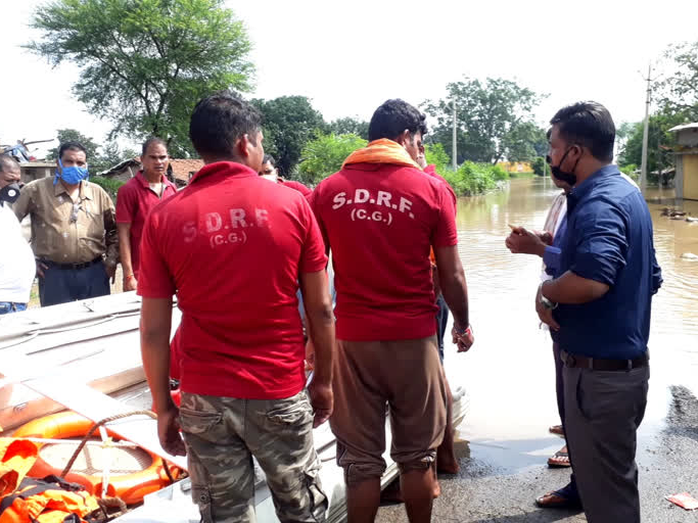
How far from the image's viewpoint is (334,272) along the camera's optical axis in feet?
7.86

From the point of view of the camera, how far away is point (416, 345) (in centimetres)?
232

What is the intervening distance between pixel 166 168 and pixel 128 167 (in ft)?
56.4

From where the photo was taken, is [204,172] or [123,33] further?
[123,33]

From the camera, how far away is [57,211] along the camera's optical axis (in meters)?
4.24

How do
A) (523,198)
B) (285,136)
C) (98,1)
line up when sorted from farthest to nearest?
(285,136) → (523,198) → (98,1)

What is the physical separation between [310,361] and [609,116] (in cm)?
146

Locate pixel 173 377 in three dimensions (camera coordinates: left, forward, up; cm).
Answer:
(93, 311, -61)

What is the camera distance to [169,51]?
2543 centimetres

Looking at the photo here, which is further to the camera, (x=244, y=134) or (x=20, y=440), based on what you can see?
(x=20, y=440)

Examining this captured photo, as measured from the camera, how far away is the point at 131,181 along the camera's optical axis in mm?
4468

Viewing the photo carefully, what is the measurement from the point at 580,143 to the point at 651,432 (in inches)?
100

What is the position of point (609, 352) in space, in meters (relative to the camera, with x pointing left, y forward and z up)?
(-0.91, 2.06, -0.32)

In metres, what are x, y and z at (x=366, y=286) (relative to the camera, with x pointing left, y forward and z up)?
(-0.07, 2.31, -0.10)

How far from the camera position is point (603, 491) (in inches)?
82.8

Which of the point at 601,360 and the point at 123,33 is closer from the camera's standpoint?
the point at 601,360

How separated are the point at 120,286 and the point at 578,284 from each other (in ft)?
30.2

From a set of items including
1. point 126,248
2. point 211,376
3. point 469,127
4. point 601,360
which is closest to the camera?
point 211,376

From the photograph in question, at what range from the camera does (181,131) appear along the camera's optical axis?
82.8 feet

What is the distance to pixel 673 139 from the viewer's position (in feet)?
95.1

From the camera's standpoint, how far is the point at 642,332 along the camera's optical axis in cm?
209

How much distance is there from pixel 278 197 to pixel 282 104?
45283mm

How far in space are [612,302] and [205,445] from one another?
1.42m
